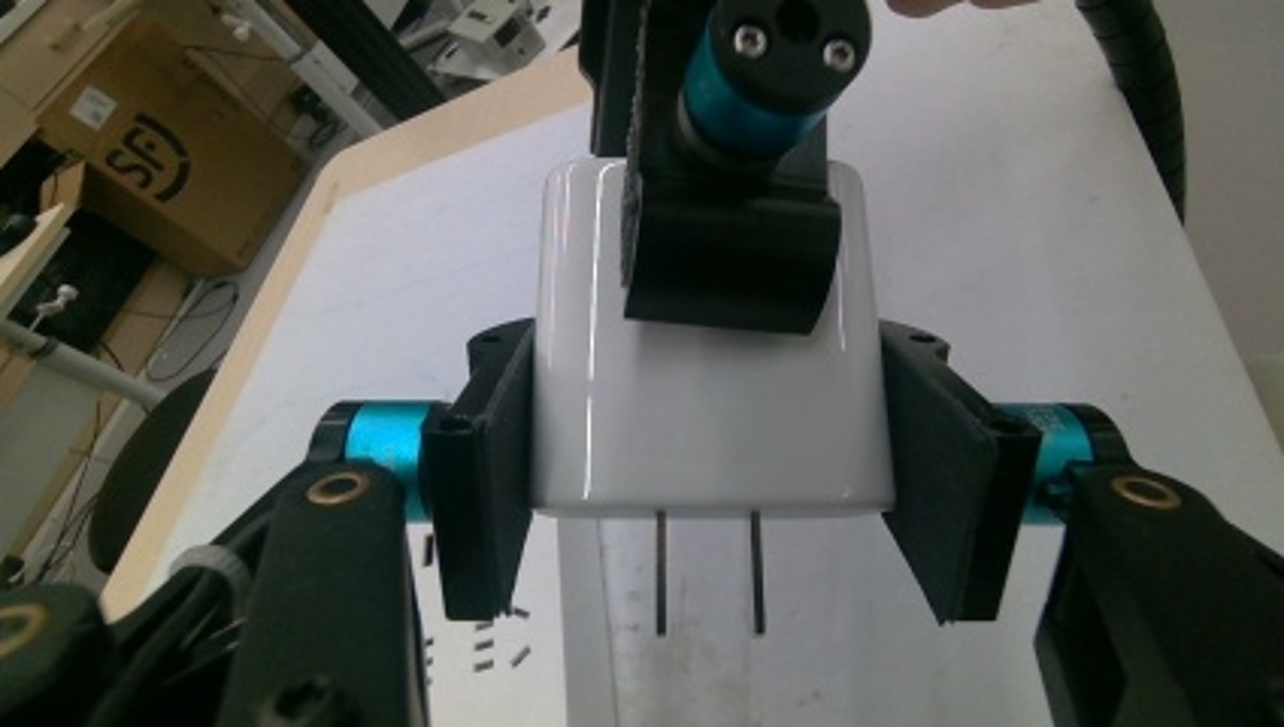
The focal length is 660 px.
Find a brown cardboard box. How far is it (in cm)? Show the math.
Pixel: (195, 174)
Opposite edges: (113, 220), (229, 97)
Size in the image = √((229 - 113)² + (220 - 97)²) = 169 px
True size ≈ 58.7 cm
Distance = focal length · true size / size in the image = 660 · 58.7 / 169 = 229.2 cm
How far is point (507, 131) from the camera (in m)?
0.469
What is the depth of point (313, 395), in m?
0.397
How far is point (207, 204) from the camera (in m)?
2.267
